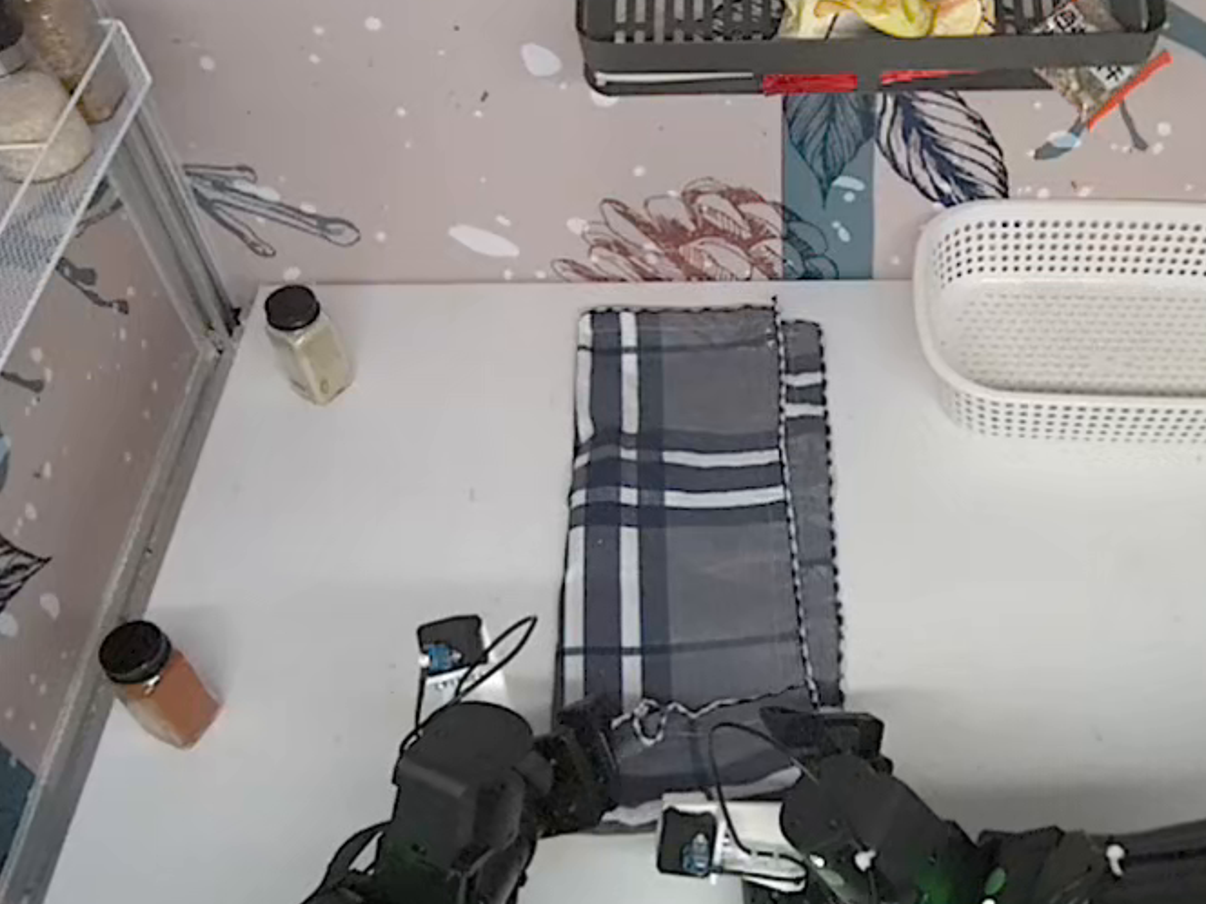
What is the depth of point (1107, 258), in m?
1.229
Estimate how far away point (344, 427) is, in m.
1.164
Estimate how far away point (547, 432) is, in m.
1.156
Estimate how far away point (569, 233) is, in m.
1.230
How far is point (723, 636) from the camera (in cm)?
100.7
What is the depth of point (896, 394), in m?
1.167
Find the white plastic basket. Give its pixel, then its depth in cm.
(1034, 322), 121.0 cm
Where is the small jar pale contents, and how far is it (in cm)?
(315, 363), 113.0 cm
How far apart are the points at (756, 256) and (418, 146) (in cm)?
32.1
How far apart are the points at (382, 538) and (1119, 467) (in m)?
0.613
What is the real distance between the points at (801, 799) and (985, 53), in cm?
51.8
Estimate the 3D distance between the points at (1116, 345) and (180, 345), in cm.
87.9
